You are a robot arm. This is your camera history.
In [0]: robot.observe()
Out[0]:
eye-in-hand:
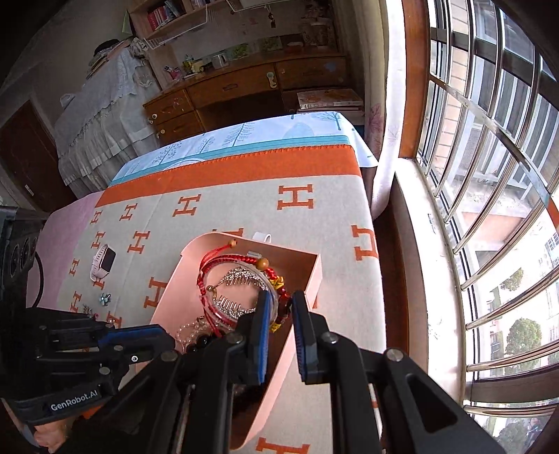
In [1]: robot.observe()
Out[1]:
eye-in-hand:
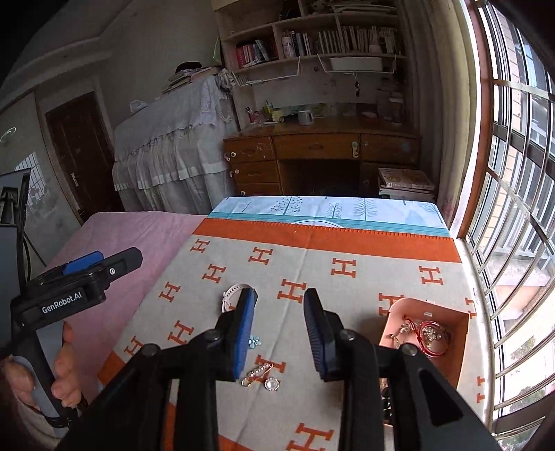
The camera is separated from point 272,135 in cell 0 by thirty-eight centimetres.
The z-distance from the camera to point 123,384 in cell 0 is seventeen centimetres.
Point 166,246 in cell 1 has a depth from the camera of seventy-six centimetres.
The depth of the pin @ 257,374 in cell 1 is twenty-six centimetres.
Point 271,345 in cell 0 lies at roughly seventeen centimetres from the camera.
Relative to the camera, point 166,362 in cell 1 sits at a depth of six centimetres.
